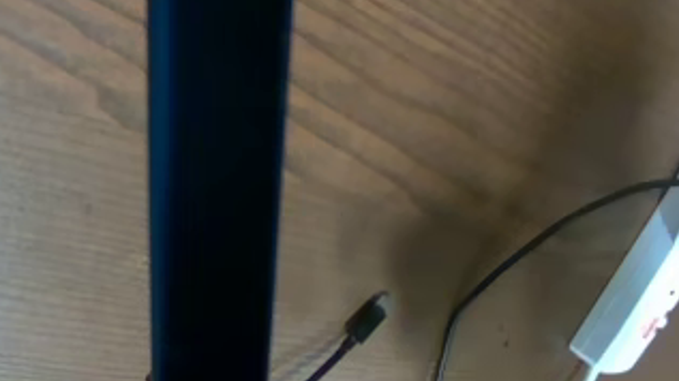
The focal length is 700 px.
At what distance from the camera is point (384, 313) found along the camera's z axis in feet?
1.298

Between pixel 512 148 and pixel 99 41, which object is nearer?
pixel 99 41

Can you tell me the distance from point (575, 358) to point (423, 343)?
0.177 meters

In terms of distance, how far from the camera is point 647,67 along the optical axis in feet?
1.447

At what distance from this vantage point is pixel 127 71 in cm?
24.9

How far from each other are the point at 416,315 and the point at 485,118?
12.1 centimetres

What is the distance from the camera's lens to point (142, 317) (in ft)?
0.997

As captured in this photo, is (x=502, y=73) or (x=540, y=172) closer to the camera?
(x=502, y=73)

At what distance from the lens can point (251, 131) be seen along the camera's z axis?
5.3 centimetres

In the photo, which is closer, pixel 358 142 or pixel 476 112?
pixel 358 142

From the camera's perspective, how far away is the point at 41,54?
0.745 feet

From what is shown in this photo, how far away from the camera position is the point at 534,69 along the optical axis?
383 millimetres

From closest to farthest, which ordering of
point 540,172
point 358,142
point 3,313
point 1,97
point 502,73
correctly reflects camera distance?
point 1,97, point 3,313, point 358,142, point 502,73, point 540,172

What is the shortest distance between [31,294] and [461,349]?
0.289 meters

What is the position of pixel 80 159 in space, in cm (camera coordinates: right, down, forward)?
(-9.9, -1.2, 25.3)

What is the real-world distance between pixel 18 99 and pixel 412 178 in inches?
7.99

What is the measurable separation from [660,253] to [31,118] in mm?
431

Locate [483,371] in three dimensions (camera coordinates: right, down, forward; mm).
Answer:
(93, 121, 492)

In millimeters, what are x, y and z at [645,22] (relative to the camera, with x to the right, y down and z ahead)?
(165, -93, 420)

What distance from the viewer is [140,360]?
1.031 ft

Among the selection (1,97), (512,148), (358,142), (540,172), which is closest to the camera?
(1,97)

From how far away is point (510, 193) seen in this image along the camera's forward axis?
1.378ft

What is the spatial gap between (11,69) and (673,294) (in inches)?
18.93
